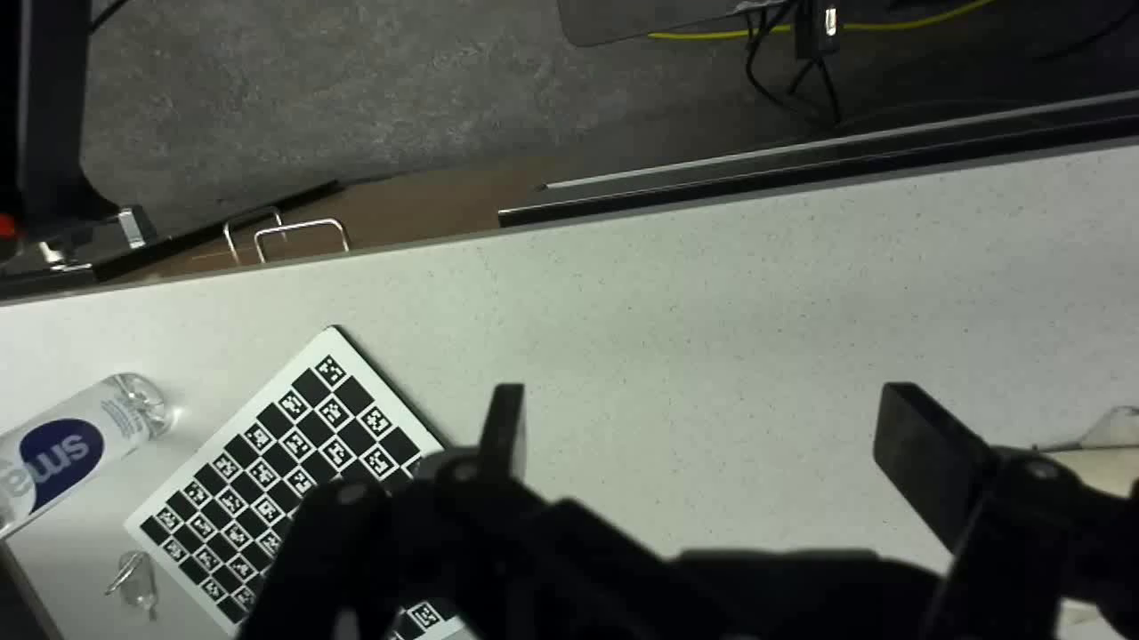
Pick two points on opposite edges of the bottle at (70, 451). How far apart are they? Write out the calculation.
Real span: about 7.0 cm
Edge pixels: (44, 411), (88, 478)
Span in the image = sqrt((88 - 44)^2 + (478 - 411)^2) = 80 px
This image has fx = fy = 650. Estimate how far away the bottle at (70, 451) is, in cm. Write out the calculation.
Depth = focal length * real span / span in the image = 650 * 7.0 / 80 = 56.9 cm
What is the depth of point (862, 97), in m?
1.21
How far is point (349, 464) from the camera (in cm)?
63.6
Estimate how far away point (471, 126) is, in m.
1.44
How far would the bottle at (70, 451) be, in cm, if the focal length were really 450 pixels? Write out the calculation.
Depth = focal length * real span / span in the image = 450 * 7.0 / 80 = 39.4 cm
